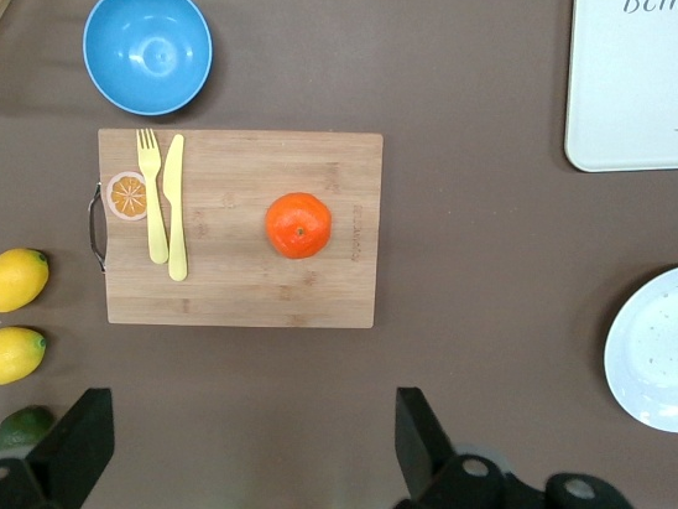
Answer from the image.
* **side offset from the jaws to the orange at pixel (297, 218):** right by 22 millimeters
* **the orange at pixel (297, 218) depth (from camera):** 512 millimeters
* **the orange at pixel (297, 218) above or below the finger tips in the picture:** above
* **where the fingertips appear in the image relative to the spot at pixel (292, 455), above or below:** above
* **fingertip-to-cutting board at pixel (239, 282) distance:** 422 millimeters
